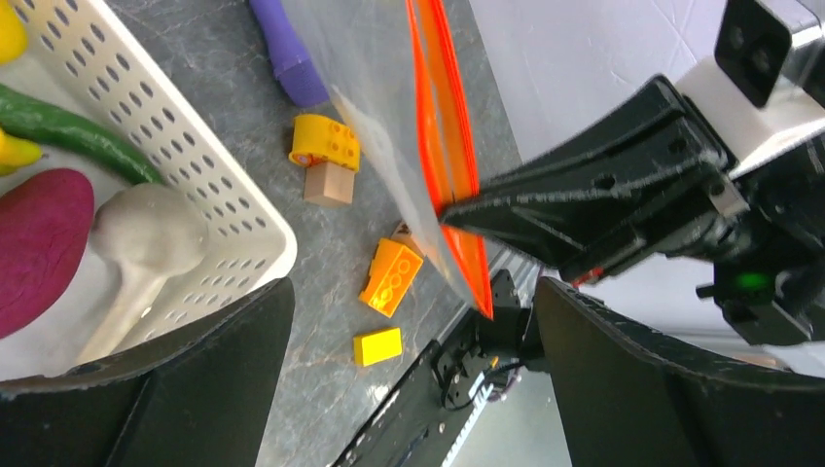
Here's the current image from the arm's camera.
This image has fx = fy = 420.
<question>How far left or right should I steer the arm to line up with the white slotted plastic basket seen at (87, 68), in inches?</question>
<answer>6.8 in to the left</answer>
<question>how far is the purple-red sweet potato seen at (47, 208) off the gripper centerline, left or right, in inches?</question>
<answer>7.0 in to the left</answer>
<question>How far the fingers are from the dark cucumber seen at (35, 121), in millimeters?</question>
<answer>215 mm</answer>
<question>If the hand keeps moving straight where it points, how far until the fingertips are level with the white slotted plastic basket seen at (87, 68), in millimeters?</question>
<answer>127 mm</answer>
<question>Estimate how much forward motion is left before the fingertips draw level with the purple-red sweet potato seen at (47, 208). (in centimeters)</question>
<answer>5.8 cm</answer>
